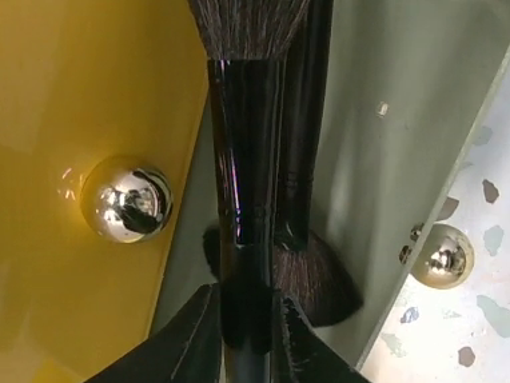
Taking the top-left corner as the origin, which would have the maximum y pixel coordinate, the fluffy brush at (248, 143) or the fan brush at (317, 287)?
Answer: The fan brush
If the lens is focused on the fluffy brush at (248, 143), should I tell the photographer to turn the focus nearer or farther to sharpen the fan brush at (317, 287)?
Answer: Farther
Would a stick that only spans the distance from the camera to the fluffy brush at (248, 143) be long enough to touch the fan brush at (317, 287) from the camera?
Answer: No
